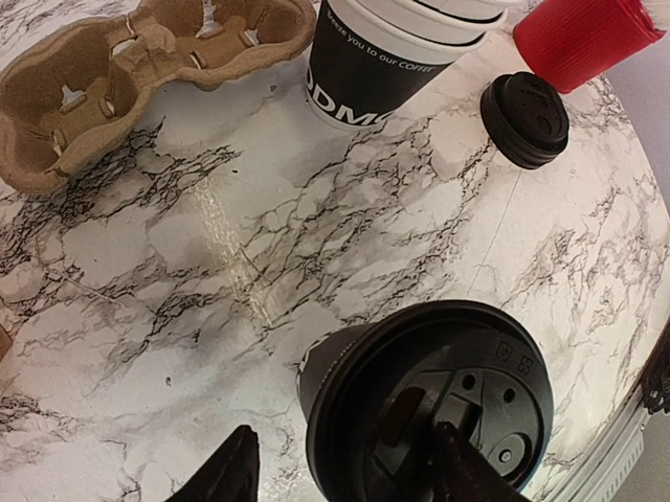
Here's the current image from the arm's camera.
- Turning the picture a quarter turn clockwise, is the brown cardboard cup carrier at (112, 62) then below or above the black lid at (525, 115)?
- Above
- Suppose the image is mirrored so that its left and right trade places. Is the black lid then on the right or left side?
- Left
- If the brown cardboard cup carrier were turned to face toward the red cup, which way would it face in the image, right or left?
- Right
- Would a depth camera at this viewpoint give the black lid a greater depth reading than the brown cardboard cup carrier?
- Yes
- If a second camera were placed far out along the first camera's view direction, facing back at it, which object would it see as more distant, the black lid or the brown cardboard cup carrier?
- The brown cardboard cup carrier
- Would a gripper starting at the left edge of the image have more or less risk of hitting the red cup than one at the right edge?
- Less
